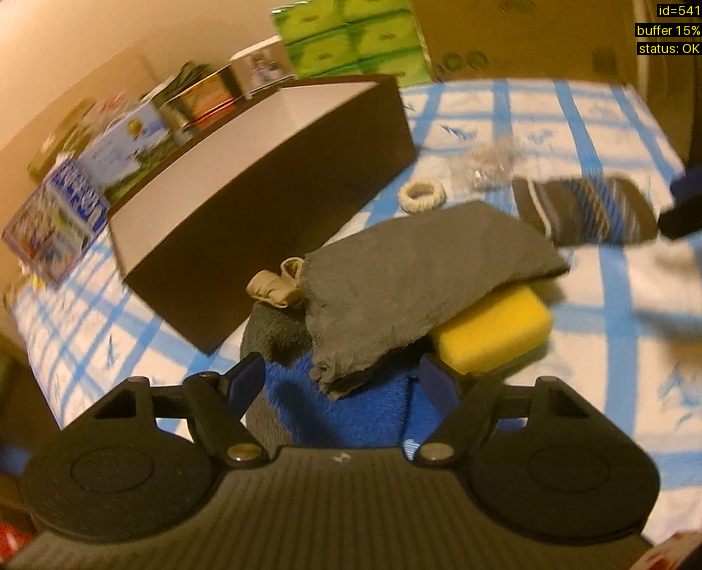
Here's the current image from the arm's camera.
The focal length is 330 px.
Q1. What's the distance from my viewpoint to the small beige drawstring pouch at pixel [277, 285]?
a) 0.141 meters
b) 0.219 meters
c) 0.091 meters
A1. b)

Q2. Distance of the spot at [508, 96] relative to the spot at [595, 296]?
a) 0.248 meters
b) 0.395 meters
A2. b)

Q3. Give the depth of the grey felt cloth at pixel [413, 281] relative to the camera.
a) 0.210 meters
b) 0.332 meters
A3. a)

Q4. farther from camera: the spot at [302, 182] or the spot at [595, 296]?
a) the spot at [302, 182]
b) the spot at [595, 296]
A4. a)

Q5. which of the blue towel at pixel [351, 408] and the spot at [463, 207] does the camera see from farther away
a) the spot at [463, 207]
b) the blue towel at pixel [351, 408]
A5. a)

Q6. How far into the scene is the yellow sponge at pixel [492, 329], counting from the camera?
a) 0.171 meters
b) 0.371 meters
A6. a)

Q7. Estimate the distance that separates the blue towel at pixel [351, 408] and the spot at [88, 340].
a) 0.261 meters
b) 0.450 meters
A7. b)

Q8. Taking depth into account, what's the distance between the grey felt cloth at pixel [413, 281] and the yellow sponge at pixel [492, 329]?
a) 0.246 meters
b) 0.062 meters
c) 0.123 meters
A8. b)

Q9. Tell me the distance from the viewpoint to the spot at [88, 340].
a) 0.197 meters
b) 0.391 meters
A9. b)

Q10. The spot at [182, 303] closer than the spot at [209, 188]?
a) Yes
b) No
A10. a)

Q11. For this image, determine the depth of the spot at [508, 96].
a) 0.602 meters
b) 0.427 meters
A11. b)

